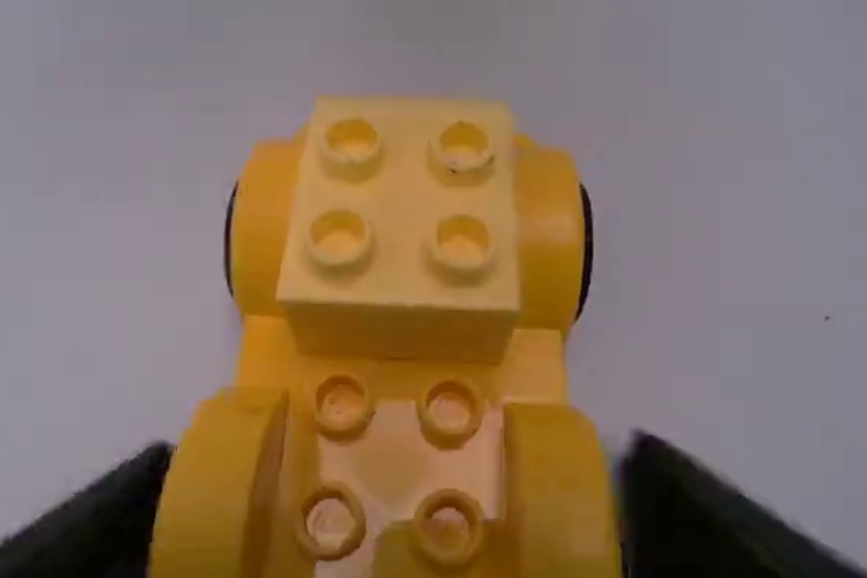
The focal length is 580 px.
Seen from the wrist camera, the pale yellow block at pixel <398, 215> sits off the gripper axis vertically, at 4.2cm up.
The lateral shift required before the jaws line up with the pale yellow block at pixel <398, 215> is 0.1cm to the left.
To be level with the pale yellow block at pixel <398, 215>, the gripper must still advance 0.7cm.
